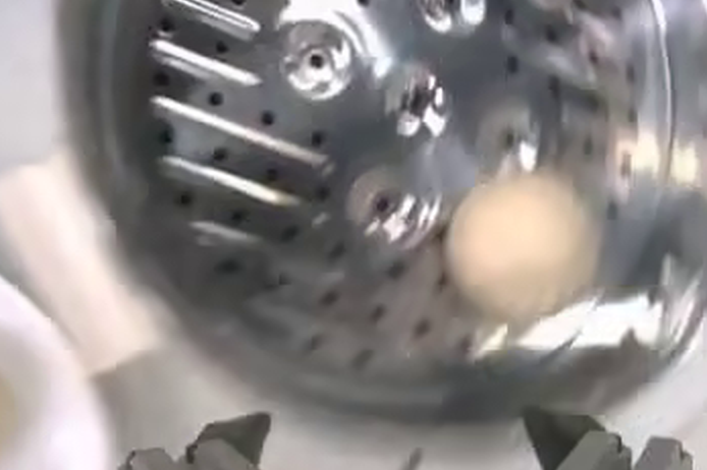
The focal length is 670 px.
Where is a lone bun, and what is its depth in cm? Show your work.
Pixel: (526, 237)
Edge pixels: (457, 286), (584, 205)
Apparent size = sqrt((584 - 457)^2 + (286 - 205)^2) = 151 px
True size: about 7.2 cm
Distance from the camera = focal length * true size / apparent size = 670 * 7.2 / 151 = 31.9 cm
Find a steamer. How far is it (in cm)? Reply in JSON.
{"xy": [428, 139], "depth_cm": 33.3}
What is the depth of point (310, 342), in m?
0.326
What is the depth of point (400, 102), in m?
0.328
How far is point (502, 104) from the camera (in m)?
0.343
